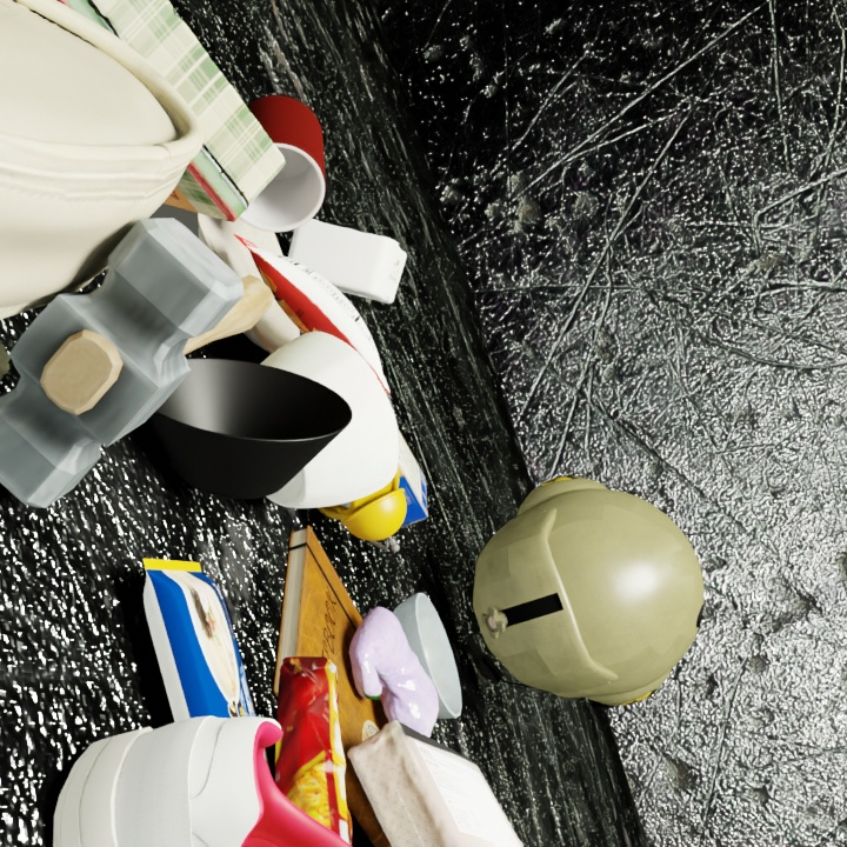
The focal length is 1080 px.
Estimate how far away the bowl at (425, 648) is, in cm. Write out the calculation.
Edges: (409, 596), (459, 715)
True span ≈ 10.9 cm
Span in the image = √((459 - 409)² + (715 - 596)²) = 129 px
Depth = focal length · true span / span in the image = 1080 · 10.9 / 129 = 91.3 cm
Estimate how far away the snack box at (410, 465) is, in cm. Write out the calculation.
Edges: (365, 331), (346, 524)
True span ≈ 17.1 cm
Span in the image = √((365 - 346)² + (524 - 331)²) = 194 px
Depth = focal length · true span / span in the image = 1080 · 17.1 / 194 = 95.2 cm
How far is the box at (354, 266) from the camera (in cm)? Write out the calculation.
Edges: (289, 244), (403, 275)
True span ≈ 11.1 cm
Span in the image = √((403 - 289)² + (275 - 244)²) = 118 px
Depth = focal length · true span / span in the image = 1080 · 11.1 / 118 = 101.6 cm
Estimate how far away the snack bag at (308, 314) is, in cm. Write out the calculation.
Edges: (240, 238), (390, 393)
True span ≈ 15.2 cm
Span in the image = √((390 - 240)² + (393 - 238)²) = 216 px
Depth = focal length · true span / span in the image = 1080 · 15.2 / 216 = 76.0 cm
